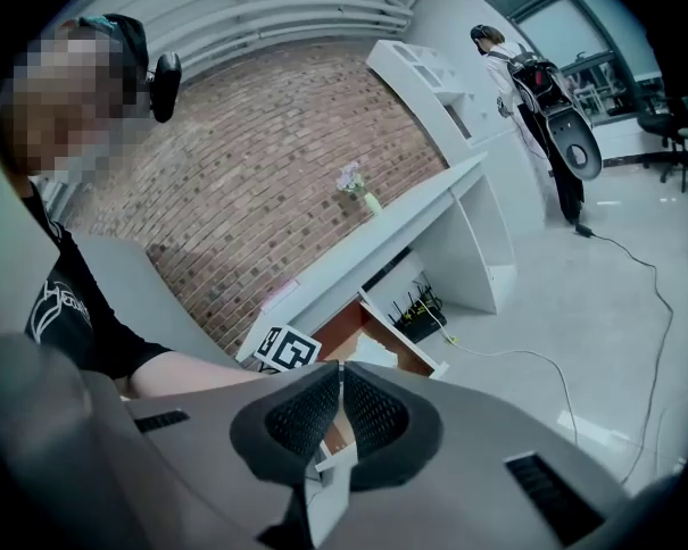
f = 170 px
Q: What depth would a depth sensor at the camera report for the drawer at (375, 323)?
a. 26.5 centimetres b. 104.5 centimetres c. 52.6 centimetres d. 207.3 centimetres
A: c
Q: What depth would a depth sensor at the camera report for the spot at pixel (304, 238)?
a. 239.7 centimetres b. 367.4 centimetres c. 156.4 centimetres d. 102.1 centimetres
A: d
Q: What depth would a depth sensor at the camera report for the spot at pixel (274, 213)?
a. 44.9 centimetres b. 95.0 centimetres c. 21.2 centimetres
A: b
Q: What depth would a depth sensor at the camera report for the spot at pixel (357, 128)?
a. 106.4 centimetres b. 190.7 centimetres
A: a
